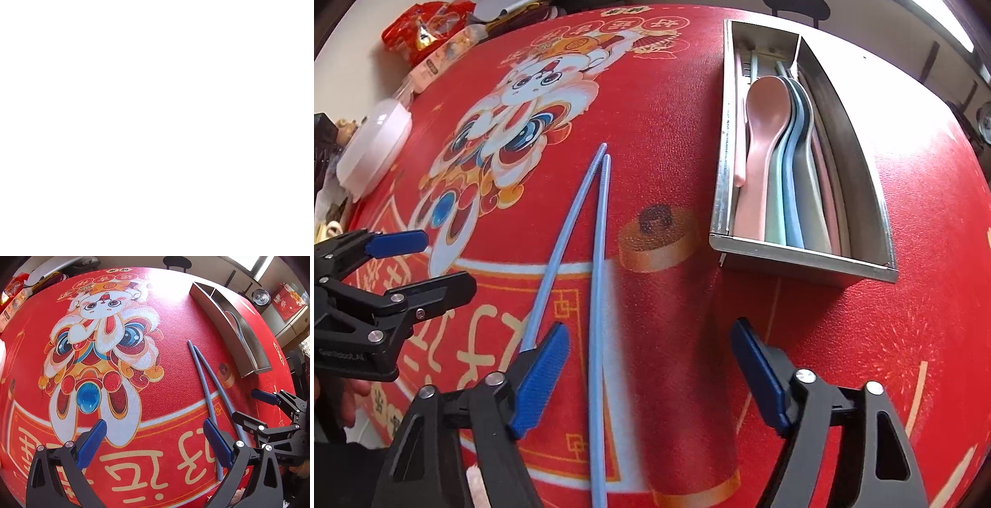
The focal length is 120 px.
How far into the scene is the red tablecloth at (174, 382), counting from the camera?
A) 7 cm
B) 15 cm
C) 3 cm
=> B)
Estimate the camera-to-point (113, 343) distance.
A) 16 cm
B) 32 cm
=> A)
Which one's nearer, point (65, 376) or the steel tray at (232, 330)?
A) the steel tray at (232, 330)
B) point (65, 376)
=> B)
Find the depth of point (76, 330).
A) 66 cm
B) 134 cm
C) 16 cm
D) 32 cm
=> C)
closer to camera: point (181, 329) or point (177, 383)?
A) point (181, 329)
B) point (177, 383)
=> B)
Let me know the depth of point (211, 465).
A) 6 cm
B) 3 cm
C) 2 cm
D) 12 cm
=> D)
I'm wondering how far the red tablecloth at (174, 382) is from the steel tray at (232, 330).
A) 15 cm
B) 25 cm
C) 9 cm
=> A)
